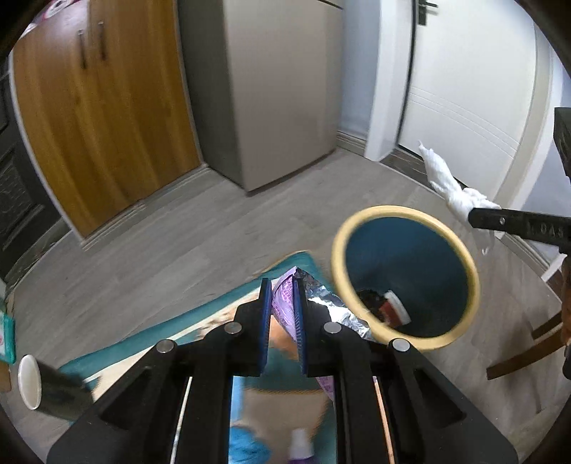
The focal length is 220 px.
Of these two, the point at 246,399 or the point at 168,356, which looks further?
the point at 246,399

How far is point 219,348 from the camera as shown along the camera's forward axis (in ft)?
0.22

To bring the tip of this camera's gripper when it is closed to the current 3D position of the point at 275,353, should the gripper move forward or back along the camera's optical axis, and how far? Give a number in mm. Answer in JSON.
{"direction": "forward", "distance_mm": 109}

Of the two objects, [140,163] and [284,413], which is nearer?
[284,413]

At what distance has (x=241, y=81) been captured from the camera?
1.660 feet

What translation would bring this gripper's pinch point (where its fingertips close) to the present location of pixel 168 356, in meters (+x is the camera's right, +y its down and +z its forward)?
(-0.039, 0.008, -0.070)

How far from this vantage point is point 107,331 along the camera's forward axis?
446 millimetres

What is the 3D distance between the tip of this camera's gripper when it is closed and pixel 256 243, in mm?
538

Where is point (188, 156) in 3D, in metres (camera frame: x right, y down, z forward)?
(-0.372, -0.308, 0.774)

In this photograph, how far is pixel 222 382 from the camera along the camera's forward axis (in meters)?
0.05

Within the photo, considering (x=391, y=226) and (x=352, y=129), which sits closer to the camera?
(x=391, y=226)

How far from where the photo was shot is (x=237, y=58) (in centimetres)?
44.9

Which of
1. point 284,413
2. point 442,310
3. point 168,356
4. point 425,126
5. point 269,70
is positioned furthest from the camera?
point 425,126

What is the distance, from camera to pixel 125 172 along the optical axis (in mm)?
606

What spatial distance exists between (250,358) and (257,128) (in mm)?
696

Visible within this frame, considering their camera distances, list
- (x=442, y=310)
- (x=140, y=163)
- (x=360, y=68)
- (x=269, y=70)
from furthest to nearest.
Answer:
(x=360, y=68), (x=140, y=163), (x=269, y=70), (x=442, y=310)

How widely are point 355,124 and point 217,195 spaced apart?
29.52 inches

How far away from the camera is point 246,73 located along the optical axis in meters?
0.50

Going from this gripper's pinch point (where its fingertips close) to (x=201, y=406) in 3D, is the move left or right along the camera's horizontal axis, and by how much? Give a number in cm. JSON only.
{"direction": "left", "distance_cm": 2.1}

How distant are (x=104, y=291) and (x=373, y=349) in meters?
0.80

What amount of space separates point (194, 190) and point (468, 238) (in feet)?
3.79

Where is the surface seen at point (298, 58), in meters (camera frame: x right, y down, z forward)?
(0.054, -0.596, 0.568)

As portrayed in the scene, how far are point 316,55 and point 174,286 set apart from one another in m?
0.92

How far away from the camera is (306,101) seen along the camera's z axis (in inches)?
28.08

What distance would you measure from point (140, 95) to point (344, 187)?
83.1 cm

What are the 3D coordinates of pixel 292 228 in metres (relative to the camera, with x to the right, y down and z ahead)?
(0.029, -0.019, 0.704)

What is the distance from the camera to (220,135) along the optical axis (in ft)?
2.28
